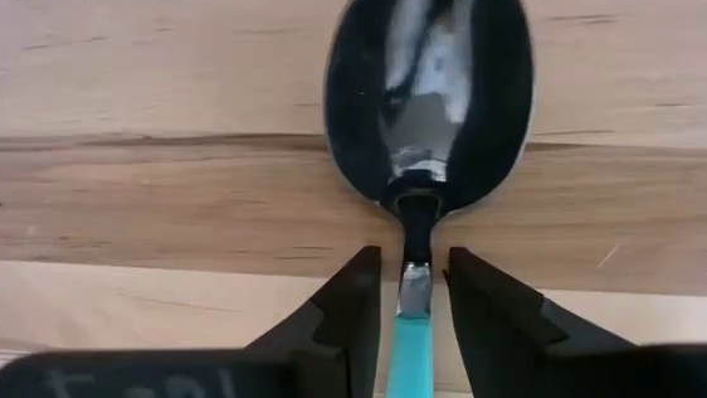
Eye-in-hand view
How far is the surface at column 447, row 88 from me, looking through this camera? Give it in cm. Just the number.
6.9
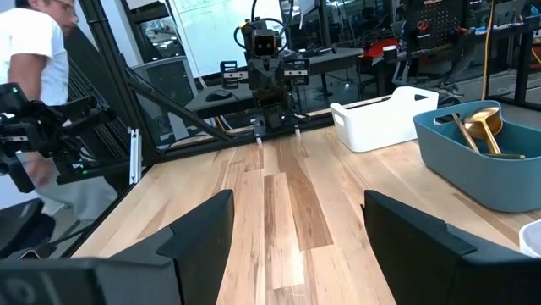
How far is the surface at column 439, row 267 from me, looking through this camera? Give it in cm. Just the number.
6.3
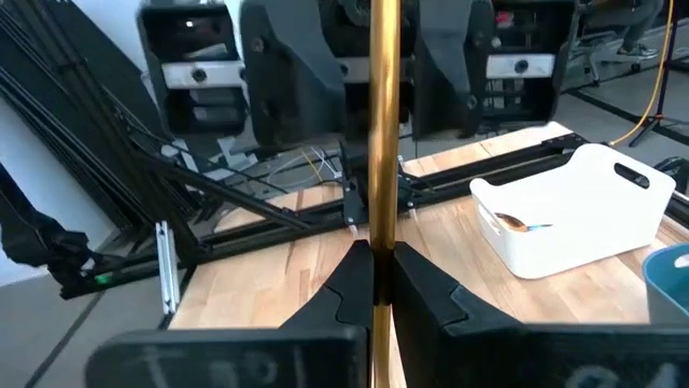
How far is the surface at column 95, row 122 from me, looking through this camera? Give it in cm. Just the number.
50.8
